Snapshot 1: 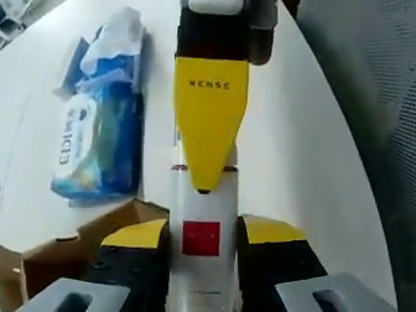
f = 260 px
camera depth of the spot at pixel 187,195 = 10.4cm
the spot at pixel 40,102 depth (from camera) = 45.8cm
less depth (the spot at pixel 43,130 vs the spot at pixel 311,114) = the spot at pixel 311,114
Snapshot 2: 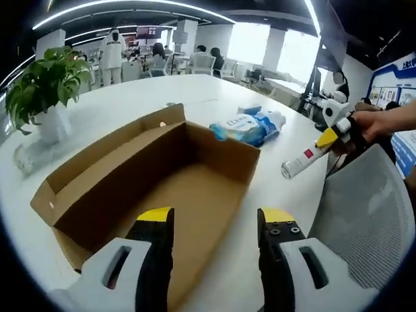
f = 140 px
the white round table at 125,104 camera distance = 50.3cm
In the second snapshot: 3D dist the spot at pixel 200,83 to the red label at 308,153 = 84.5cm
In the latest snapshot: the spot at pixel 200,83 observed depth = 85.9cm
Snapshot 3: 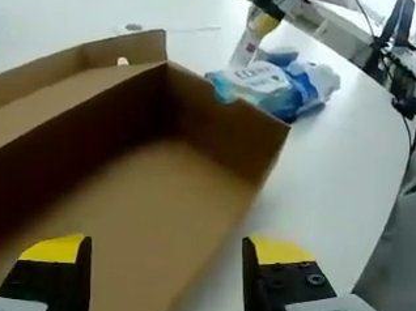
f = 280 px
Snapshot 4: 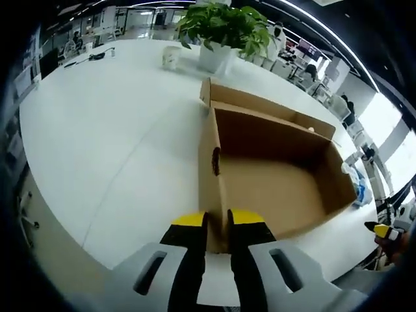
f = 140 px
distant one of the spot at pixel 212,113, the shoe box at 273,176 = the shoe box at 273,176
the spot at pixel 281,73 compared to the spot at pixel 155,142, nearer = the spot at pixel 155,142
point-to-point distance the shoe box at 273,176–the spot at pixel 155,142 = 21.2cm
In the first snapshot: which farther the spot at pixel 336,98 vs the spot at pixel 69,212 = the spot at pixel 69,212
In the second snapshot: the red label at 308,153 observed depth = 19.1cm
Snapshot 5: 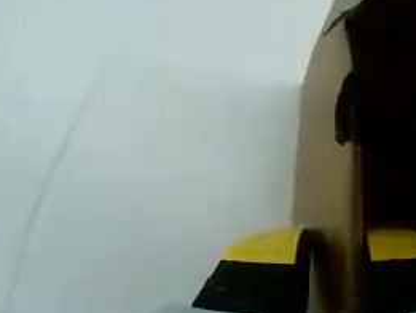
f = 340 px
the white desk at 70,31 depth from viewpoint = 22.9cm
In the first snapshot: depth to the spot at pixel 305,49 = 28.8cm
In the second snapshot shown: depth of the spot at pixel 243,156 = 24.6cm
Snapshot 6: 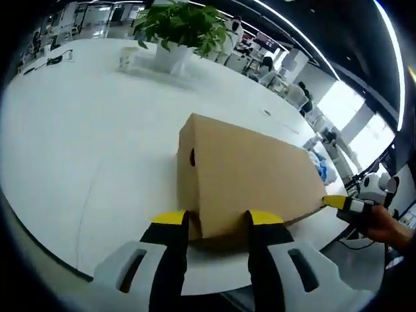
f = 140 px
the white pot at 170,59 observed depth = 41.5cm
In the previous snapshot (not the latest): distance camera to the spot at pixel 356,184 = 9.4cm
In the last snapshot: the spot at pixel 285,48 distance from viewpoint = 449.1cm
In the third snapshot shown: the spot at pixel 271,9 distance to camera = 38.5cm
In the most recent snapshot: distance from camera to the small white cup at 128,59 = 32.3cm
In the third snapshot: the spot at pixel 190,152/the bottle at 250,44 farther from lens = the bottle at 250,44
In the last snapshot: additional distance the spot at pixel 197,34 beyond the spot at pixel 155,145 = 9.7cm
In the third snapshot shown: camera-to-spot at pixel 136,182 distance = 27.5cm
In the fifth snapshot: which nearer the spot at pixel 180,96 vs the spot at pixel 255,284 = the spot at pixel 255,284
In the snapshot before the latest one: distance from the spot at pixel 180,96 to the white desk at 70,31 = 10.6cm
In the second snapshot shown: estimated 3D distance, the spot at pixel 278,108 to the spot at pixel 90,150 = 88.1cm
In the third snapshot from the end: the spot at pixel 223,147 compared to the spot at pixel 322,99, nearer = the spot at pixel 223,147
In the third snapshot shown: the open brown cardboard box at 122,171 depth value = 27.7cm
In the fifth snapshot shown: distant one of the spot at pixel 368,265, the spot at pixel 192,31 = the spot at pixel 192,31
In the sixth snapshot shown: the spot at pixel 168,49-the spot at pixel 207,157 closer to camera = the spot at pixel 207,157
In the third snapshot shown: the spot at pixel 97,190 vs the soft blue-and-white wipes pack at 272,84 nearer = the spot at pixel 97,190
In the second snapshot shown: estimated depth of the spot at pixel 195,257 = 16.4cm
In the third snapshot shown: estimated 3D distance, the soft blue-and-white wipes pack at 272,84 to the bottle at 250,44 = 10.7cm
